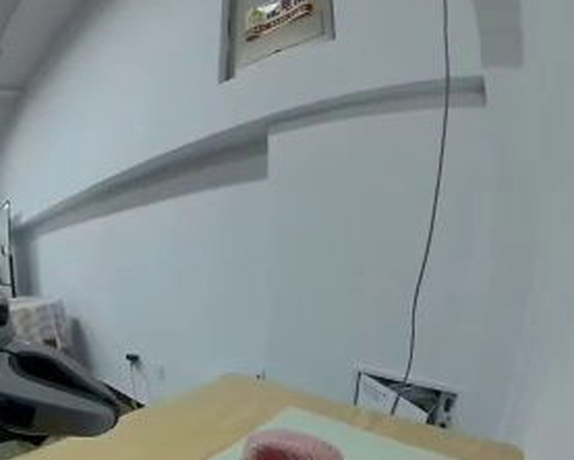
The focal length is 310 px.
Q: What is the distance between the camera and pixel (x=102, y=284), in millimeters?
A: 1887 mm
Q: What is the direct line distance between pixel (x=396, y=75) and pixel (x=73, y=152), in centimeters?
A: 206.0 cm
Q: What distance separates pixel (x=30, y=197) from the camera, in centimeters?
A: 252.0 cm
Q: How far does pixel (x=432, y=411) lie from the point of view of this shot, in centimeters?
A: 73.5 cm
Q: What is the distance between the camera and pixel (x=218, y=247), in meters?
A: 1.328 m
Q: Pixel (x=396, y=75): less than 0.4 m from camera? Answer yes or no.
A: no
